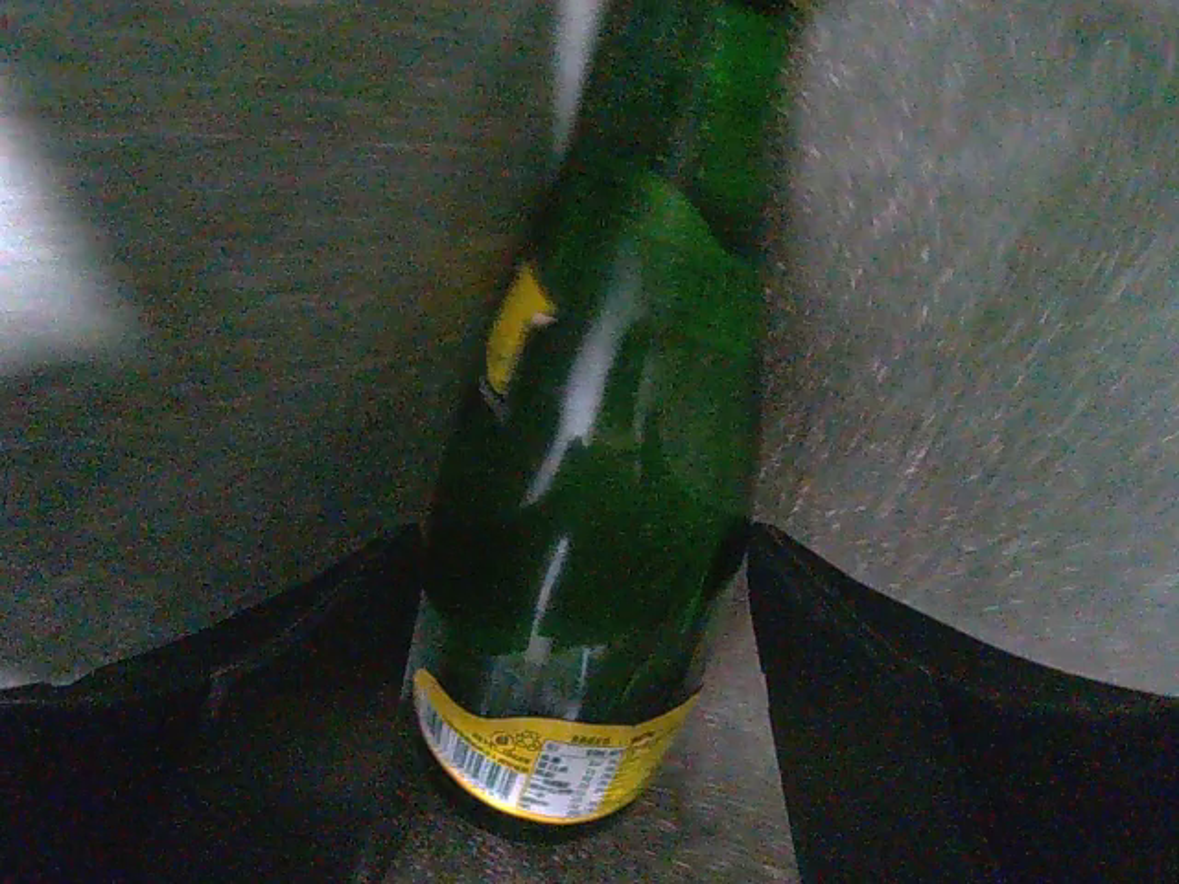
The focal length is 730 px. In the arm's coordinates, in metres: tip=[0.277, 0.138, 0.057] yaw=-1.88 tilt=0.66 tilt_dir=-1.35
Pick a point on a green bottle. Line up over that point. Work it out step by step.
Green bottle: at (608, 369)
Going straight down, the gripper lands at: (583, 543)
Error right in the image ≈ -0.002 m
Error up in the image ≈ 0.043 m
Image right, in the arm's axes = (cos(yaw), sin(yaw)) = (cos(-1.88), sin(-1.88)) = (-0.304, -0.953)
Image up, in the arm's axes = (-sin(yaw), cos(yaw)) = (0.953, -0.304)
Move = error right × image right + error up × image up = -0.002 × (-0.304, -0.953) + 0.043 × (0.953, -0.304) = (0.042, -0.011) m
New position = tip + move = (0.277, 0.138) + (0.042, -0.011) = (0.319, 0.127) m
Length of the move = √(0.042² + (-0.011)²) = 0.043 m
Lined up before moving (within 0.02 m)? 0.043 ≥ 0.02, so no
